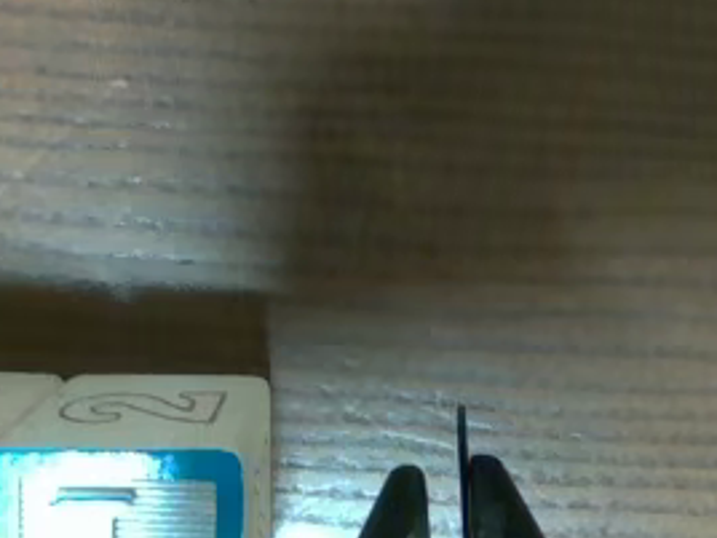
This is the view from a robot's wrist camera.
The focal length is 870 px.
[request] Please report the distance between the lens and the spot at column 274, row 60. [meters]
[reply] about 0.126m
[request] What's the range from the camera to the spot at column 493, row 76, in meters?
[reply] about 0.125m
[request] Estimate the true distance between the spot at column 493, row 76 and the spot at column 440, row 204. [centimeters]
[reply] about 2.0cm
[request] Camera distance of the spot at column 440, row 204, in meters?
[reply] about 0.128m
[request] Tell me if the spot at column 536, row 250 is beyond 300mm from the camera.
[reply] no
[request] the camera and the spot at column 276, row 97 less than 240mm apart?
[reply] yes
